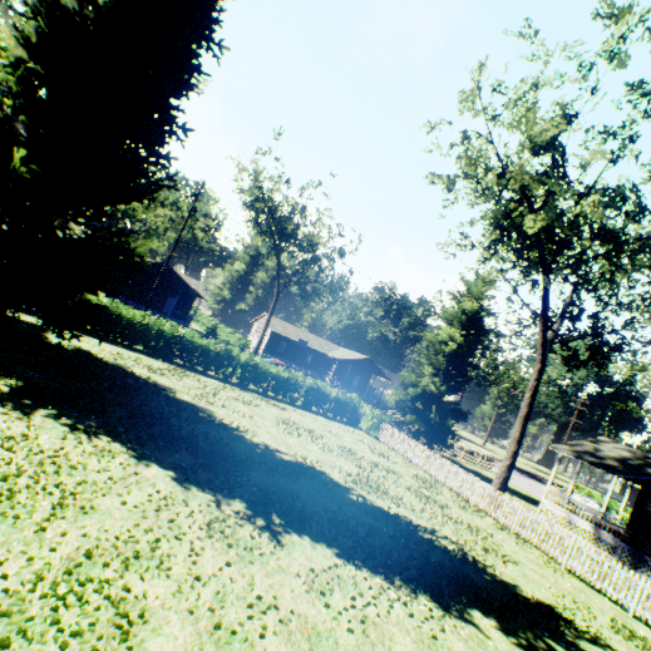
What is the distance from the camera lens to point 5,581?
4901 millimetres

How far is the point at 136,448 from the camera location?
10101 millimetres

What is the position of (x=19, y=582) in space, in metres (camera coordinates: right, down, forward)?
(-3.76, 3.18, 4.96)

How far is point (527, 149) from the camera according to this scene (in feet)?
63.3

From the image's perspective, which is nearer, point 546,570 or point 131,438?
point 131,438

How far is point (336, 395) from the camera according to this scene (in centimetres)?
2996

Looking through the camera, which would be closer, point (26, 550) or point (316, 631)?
point (26, 550)

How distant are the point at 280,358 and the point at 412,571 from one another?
54.4 meters

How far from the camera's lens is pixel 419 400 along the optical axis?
34.8 metres

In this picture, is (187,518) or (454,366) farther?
(454,366)

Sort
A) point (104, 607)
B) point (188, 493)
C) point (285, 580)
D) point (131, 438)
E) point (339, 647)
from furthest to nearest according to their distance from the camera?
point (131, 438)
point (188, 493)
point (285, 580)
point (339, 647)
point (104, 607)

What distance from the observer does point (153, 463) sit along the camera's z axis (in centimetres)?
980

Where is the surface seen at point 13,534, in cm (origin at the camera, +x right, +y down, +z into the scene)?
(-438, 297, 570)

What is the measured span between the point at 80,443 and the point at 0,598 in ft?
16.3

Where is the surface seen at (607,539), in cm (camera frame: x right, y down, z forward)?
(1634, 1245, 2203)

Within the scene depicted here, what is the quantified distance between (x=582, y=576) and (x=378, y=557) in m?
10.6

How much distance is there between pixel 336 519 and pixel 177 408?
306 inches

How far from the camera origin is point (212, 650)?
5.04m

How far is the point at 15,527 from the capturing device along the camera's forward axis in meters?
5.85

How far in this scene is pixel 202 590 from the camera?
19.8 ft

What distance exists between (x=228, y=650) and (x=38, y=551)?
2.96 m

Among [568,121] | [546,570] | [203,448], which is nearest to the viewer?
[203,448]

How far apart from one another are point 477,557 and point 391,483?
535 centimetres
